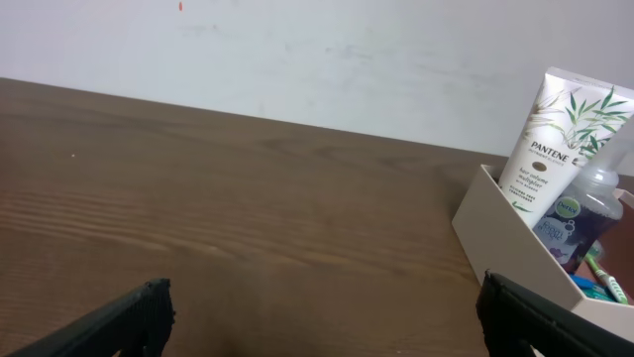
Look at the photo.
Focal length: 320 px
Prompt: Is it more than 36 cm from the camera to the white wall near (297, 50)?
Response: Yes

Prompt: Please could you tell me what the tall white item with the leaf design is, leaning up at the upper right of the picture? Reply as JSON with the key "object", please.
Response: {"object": "Pantene tube"}

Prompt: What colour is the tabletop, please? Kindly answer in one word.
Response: Brown

Prompt: Give me the depth of pixel (185, 174). Answer in a sentence.
Response: The camera depth at pixel (185, 174) is 41.8 cm.

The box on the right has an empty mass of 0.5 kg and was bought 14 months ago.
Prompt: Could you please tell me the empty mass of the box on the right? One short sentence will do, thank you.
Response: The empty mass of the box is 0.5 kg.

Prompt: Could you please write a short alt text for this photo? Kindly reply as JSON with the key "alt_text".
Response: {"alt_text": "A brown tabletop against a white wall, with a box of toiletries on the right and black gripper fingers at the bottom."}

